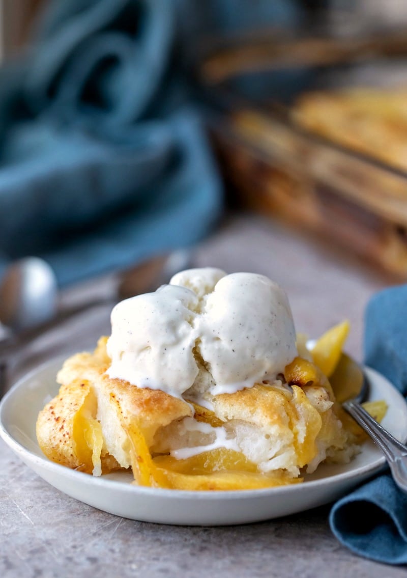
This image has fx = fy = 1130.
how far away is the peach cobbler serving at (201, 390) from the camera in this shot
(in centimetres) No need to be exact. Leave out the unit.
43
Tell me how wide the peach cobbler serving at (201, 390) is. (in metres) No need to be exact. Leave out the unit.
0.11
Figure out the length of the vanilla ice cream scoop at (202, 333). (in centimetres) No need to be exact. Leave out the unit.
7
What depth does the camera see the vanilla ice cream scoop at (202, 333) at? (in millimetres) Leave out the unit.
428
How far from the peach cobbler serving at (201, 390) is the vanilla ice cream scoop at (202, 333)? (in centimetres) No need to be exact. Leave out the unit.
2
